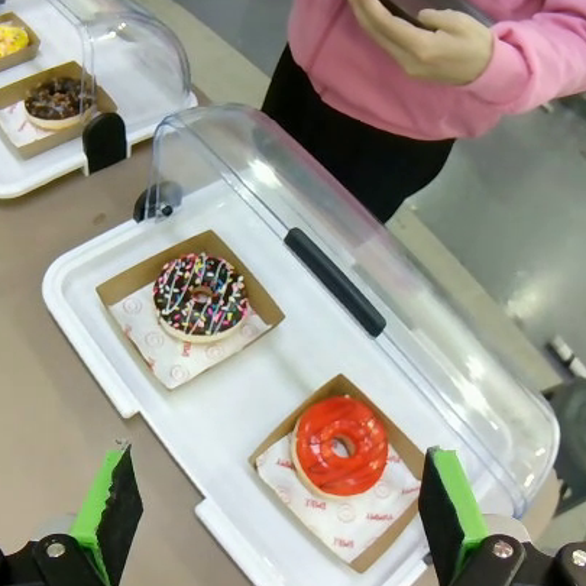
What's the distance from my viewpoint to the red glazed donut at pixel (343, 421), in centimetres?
I'd say 47.1 centimetres.
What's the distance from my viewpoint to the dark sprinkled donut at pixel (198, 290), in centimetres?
I'd say 50.5 centimetres.
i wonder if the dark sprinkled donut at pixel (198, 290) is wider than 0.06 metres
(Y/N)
Y.
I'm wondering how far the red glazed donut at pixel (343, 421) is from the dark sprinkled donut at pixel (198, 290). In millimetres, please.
I get 186 millimetres.
